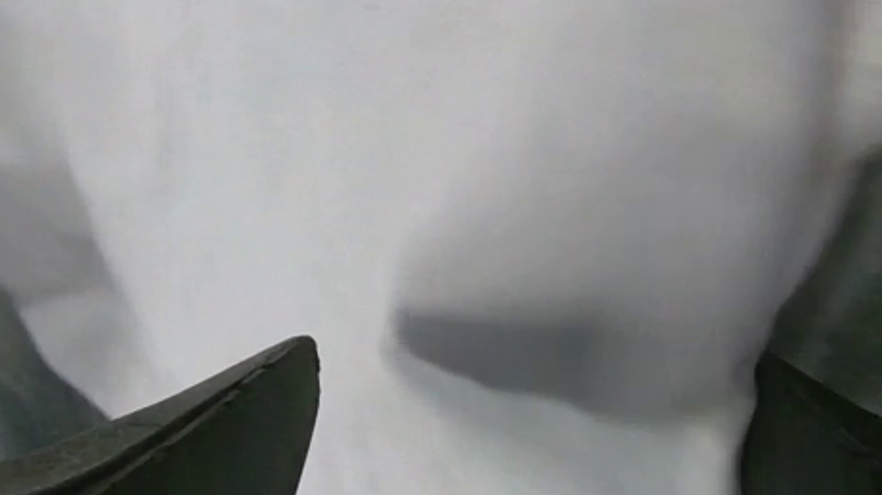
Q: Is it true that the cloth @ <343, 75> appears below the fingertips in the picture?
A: no
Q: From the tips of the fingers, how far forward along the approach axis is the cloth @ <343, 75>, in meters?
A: 0.045
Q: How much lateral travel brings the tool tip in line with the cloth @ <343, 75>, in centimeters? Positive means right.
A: -3.7
